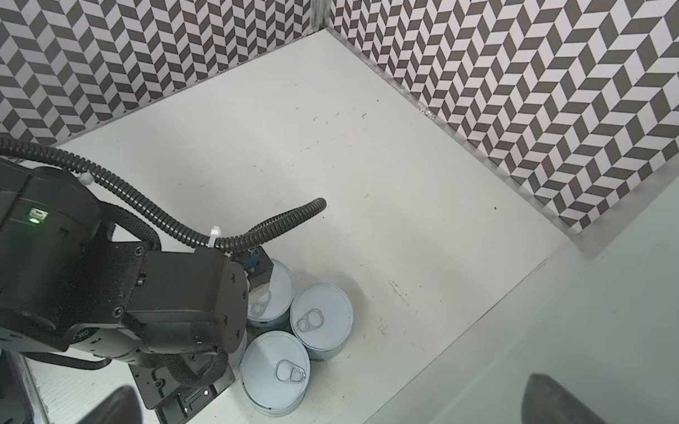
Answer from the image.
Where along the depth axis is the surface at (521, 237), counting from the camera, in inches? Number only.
24
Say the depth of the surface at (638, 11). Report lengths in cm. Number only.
44
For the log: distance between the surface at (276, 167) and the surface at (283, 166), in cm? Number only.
1
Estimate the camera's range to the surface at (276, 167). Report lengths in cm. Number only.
62
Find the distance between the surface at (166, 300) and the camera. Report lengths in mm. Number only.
197
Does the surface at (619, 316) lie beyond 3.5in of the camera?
Yes.
